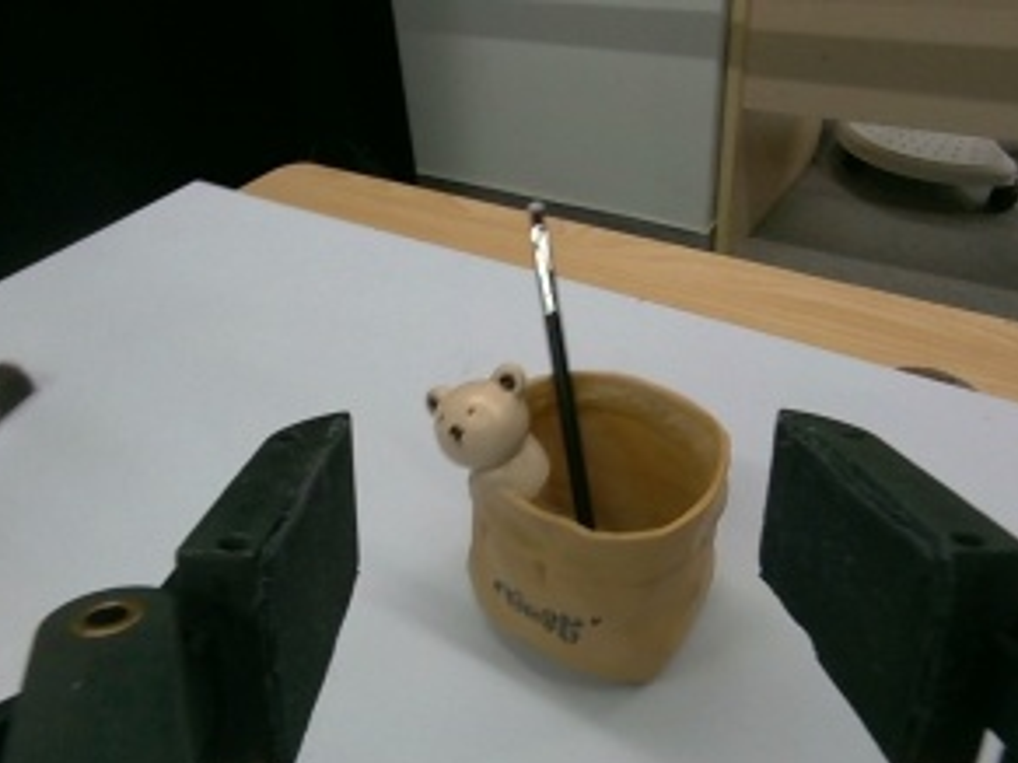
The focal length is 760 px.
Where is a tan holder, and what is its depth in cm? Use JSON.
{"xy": [596, 593], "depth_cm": 21.6}
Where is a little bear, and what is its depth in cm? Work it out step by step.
Position in the image: (481, 414)
Edges: (474, 384), (502, 488)
Apparent span = sqrt((502 - 474)^2 + (488 - 384)^2) = 108 px
Real span ≈ 3.1 cm
Distance = focal length * real span / apparent span = 760 * 3.1 / 108 = 21.8 cm
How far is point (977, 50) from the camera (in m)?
1.144
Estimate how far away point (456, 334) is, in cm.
41.4
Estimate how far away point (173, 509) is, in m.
0.337
